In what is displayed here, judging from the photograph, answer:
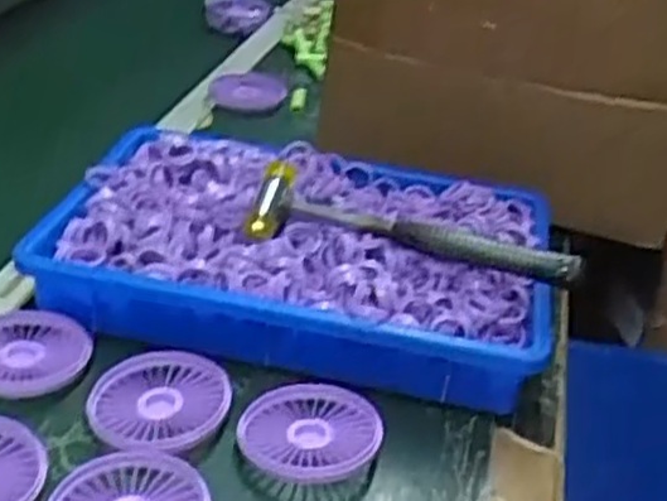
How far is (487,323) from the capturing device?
0.640 meters

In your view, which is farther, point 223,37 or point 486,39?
point 223,37

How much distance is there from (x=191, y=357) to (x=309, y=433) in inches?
4.01

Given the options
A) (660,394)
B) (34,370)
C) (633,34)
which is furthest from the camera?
(660,394)

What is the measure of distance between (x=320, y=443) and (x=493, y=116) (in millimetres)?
539

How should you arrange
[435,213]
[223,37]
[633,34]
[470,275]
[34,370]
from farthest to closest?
1. [223,37]
2. [633,34]
3. [435,213]
4. [470,275]
5. [34,370]

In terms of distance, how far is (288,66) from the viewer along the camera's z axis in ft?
3.880

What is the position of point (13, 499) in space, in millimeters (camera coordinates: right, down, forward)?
(-177, 137, 517)

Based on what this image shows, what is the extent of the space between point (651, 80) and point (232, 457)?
575mm

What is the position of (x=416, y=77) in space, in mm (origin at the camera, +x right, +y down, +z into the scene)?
(80, -166, 902)

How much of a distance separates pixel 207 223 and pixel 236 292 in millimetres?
79

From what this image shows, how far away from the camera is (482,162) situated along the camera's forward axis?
3.575ft

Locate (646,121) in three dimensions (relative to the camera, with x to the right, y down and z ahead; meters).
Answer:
(0.292, -0.120, 0.879)

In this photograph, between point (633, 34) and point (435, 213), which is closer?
point (435, 213)

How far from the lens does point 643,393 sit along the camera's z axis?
1.032 m

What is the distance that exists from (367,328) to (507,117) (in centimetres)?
48.4

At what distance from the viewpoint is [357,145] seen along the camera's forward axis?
40.21 inches

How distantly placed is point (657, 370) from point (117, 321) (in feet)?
2.072

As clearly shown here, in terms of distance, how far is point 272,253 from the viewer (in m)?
0.660

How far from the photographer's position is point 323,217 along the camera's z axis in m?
0.682

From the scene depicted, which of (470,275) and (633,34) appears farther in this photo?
(633,34)

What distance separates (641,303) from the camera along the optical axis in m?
0.977

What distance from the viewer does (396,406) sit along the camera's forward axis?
63.5cm
